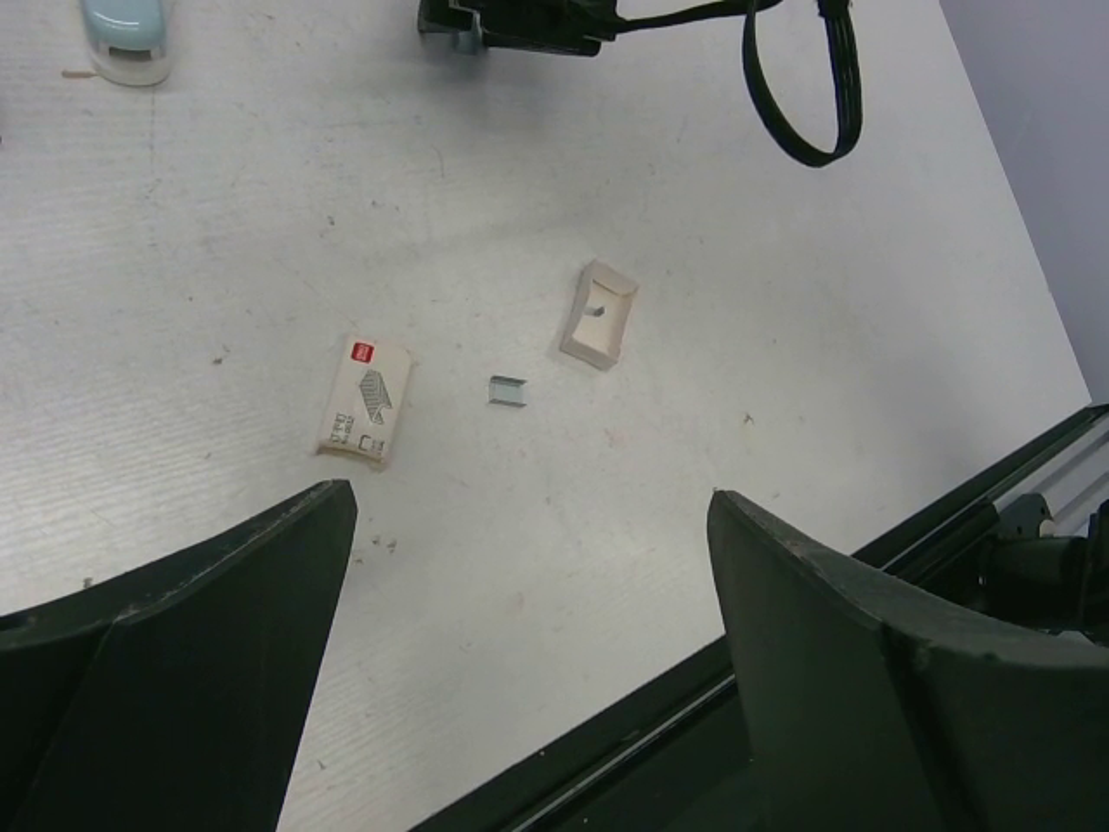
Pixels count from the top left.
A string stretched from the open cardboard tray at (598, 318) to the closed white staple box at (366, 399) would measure 5.7 inches.
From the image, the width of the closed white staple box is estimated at 1.2 inches.
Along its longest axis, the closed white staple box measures 2.0 inches.
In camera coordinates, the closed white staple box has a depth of 11.5 inches.
